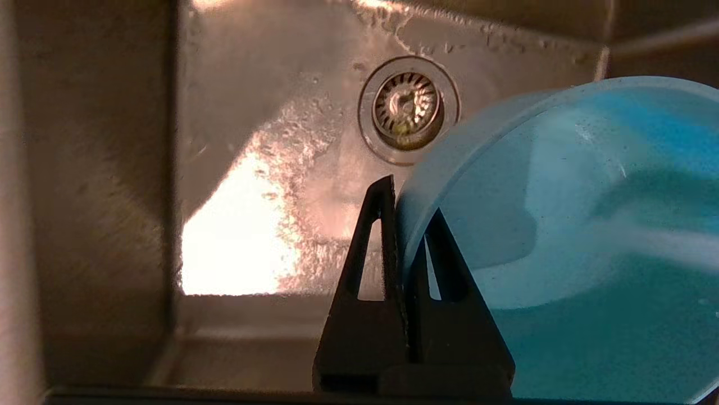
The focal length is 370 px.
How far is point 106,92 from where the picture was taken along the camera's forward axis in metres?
0.22

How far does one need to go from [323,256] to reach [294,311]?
2.83 inches

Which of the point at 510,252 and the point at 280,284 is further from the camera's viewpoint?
the point at 280,284

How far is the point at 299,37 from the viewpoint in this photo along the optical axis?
342 mm

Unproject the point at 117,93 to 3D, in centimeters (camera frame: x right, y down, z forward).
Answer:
(-15.8, -7.4, 22.9)

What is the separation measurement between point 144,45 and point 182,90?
6.6 centimetres

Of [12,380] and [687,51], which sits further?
[687,51]

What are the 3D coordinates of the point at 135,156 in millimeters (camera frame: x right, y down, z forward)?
(-167, -39, 264)

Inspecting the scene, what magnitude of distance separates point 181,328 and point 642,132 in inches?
16.76

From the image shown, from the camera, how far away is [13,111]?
144 millimetres

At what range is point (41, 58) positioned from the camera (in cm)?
15.9

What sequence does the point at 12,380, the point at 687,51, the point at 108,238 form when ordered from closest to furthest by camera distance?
the point at 12,380
the point at 108,238
the point at 687,51

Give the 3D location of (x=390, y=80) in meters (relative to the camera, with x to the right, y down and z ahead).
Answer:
(0.029, -0.132, 0.370)

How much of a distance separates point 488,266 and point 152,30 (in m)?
0.29

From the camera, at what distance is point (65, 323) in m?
0.19

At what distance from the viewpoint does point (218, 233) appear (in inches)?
14.59

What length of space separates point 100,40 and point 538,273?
0.874 feet

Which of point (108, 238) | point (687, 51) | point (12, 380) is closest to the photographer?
point (12, 380)

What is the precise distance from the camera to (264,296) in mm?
398

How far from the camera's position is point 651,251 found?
0.481ft

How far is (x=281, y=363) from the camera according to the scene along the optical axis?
37.2 centimetres

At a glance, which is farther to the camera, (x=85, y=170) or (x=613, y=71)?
(x=613, y=71)

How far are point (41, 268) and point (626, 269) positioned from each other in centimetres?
26.3
